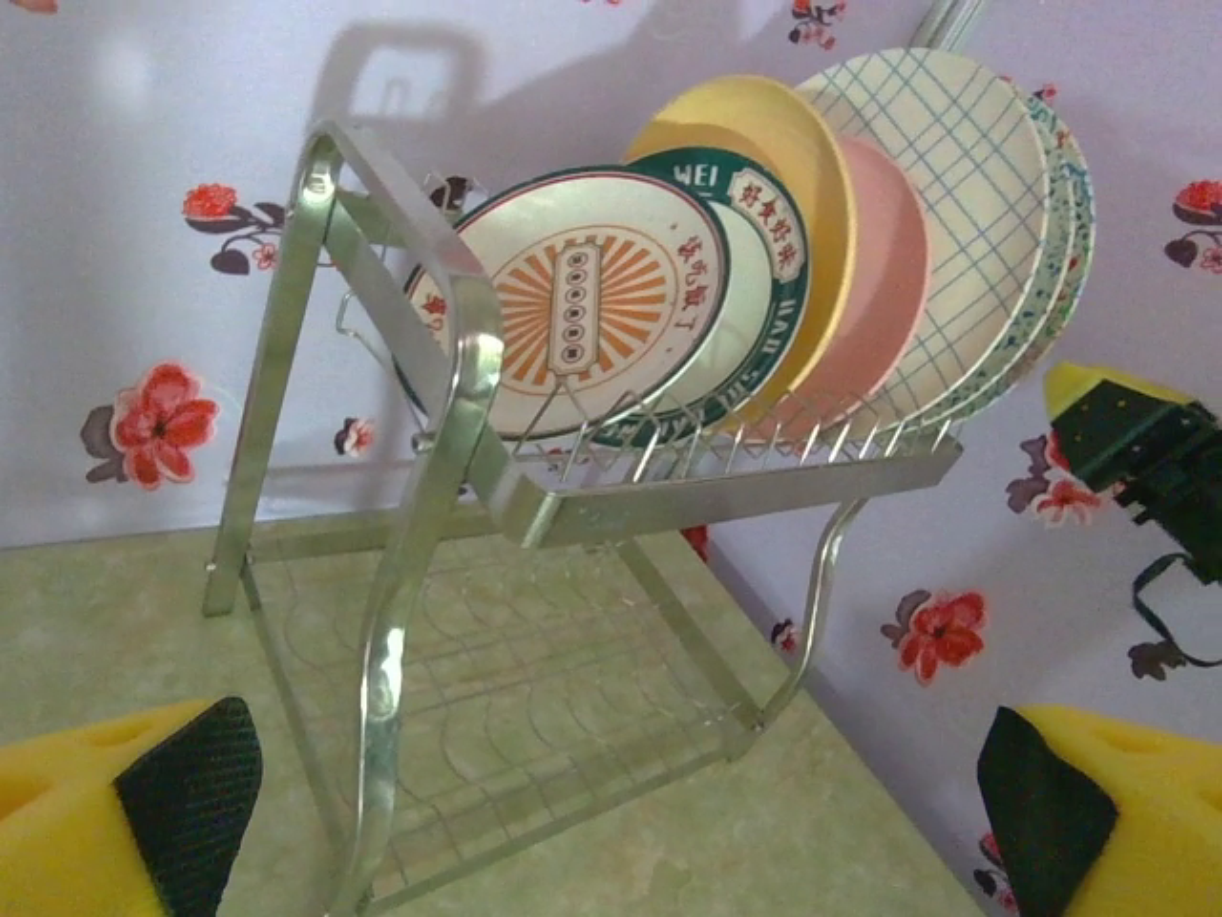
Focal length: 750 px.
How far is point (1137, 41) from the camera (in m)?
0.61
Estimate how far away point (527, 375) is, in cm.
37.3
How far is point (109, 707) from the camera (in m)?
0.50
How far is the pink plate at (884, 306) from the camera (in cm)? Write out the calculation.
Physical size ≈ 15.2 cm
Edges: (824, 422), (897, 167)
Size in the image = √((897 − 824)² + (422 − 167)²) = 265 px
Depth = focal length × physical size ÷ size in the image = 750 × 15.2 ÷ 265 = 43.0 cm
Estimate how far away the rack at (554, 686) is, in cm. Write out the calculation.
Physical size ≈ 48.2 cm
Edges: (233, 463), (758, 733)
Size in the image = √((758 − 233)² + (733 − 463)²) = 590 px
Depth = focal length × physical size ÷ size in the image = 750 × 48.2 ÷ 590 = 61.3 cm
